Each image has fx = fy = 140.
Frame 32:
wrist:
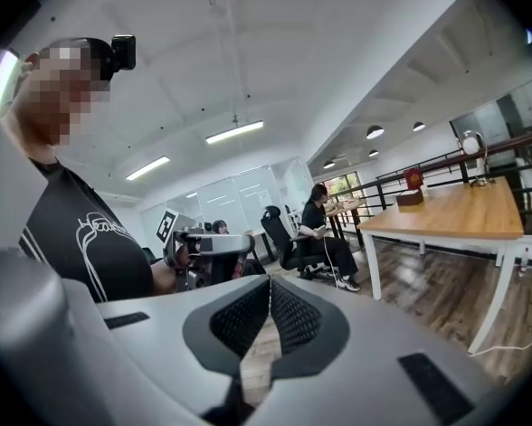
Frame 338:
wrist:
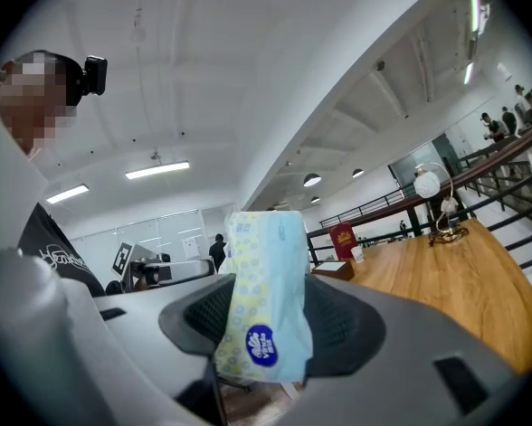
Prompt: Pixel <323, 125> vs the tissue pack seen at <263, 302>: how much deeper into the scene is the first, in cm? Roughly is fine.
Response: 355 centimeters

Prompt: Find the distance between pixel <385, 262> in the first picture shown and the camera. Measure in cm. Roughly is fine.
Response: 137 centimeters

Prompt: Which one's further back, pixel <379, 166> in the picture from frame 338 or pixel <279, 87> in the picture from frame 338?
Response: Pixel <379, 166> in the picture from frame 338

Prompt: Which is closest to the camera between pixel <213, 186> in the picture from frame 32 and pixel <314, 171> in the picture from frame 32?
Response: Pixel <213, 186> in the picture from frame 32

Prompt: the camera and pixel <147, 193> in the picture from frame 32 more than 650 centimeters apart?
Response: No

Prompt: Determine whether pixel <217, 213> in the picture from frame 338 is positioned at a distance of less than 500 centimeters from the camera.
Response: Yes

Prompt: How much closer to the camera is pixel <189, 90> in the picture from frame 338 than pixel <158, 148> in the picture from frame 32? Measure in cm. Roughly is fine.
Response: 126 centimeters

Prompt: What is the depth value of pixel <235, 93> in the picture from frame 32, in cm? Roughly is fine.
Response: 238 centimeters

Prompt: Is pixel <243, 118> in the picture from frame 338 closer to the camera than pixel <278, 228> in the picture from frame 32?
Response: No

